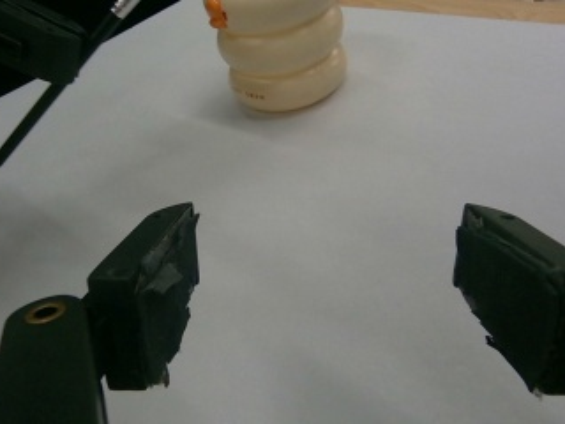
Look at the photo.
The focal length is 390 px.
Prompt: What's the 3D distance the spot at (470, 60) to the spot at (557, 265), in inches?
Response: About 12.0 inches.

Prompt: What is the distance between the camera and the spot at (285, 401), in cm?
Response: About 16.7 centimeters.

